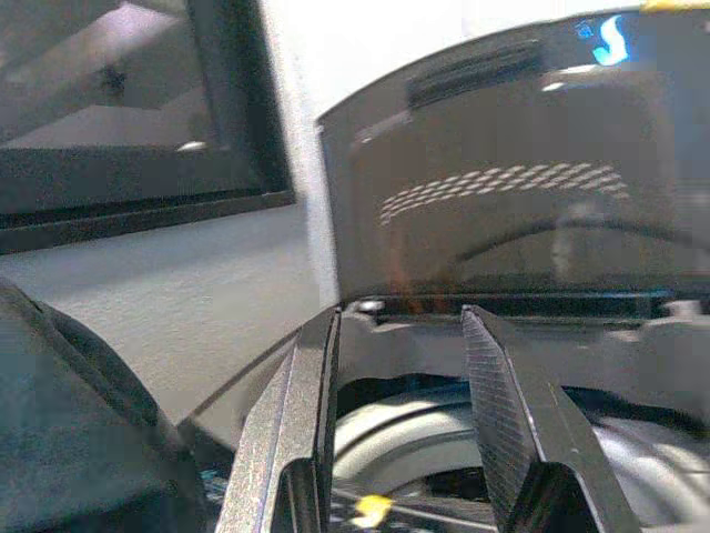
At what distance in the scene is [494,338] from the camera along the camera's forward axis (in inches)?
3.60

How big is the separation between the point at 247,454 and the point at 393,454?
1.686 ft

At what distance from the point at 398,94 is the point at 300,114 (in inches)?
11.56

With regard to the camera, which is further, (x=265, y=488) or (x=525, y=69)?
(x=525, y=69)

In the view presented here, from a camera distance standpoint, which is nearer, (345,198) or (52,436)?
(52,436)

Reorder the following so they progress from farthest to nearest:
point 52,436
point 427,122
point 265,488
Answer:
1. point 427,122
2. point 52,436
3. point 265,488

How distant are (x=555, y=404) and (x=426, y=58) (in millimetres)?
467

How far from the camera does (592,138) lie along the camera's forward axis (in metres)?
0.416

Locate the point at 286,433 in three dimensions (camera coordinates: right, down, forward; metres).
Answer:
(-0.011, 0.027, 0.071)

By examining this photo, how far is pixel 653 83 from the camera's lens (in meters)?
0.383

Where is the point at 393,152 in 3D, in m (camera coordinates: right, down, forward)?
(0.043, -0.126, 0.518)

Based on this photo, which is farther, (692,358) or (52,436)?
(692,358)

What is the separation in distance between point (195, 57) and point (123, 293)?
0.393m

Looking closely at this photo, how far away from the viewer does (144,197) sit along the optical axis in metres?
0.567

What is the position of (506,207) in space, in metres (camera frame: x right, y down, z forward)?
(0.158, -0.057, 0.472)

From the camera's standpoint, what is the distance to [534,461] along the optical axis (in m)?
0.068

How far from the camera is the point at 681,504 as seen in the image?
0.357 metres

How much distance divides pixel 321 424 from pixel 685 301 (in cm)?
41.4

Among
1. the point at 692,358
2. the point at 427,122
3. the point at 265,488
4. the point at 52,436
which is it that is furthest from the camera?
the point at 427,122

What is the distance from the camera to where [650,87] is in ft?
1.263

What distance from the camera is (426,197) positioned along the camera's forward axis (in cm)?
51.3

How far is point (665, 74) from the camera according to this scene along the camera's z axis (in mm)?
378
